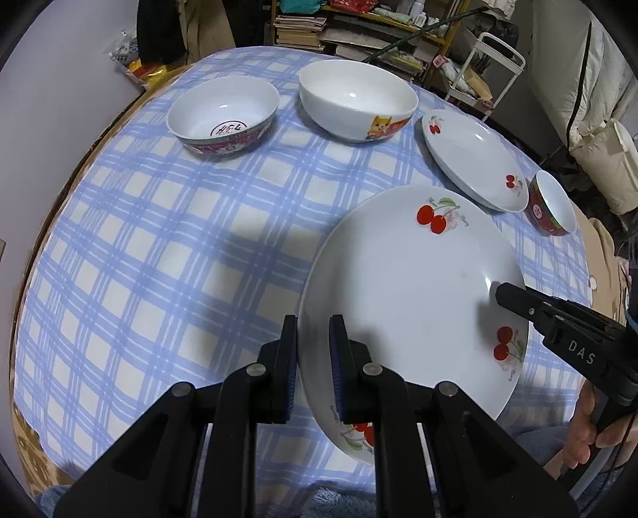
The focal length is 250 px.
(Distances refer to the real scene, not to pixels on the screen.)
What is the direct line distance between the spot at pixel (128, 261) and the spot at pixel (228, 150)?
approximately 141mm
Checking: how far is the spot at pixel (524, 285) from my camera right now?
approximately 145mm
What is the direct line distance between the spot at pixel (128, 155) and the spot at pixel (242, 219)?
approximately 204mm
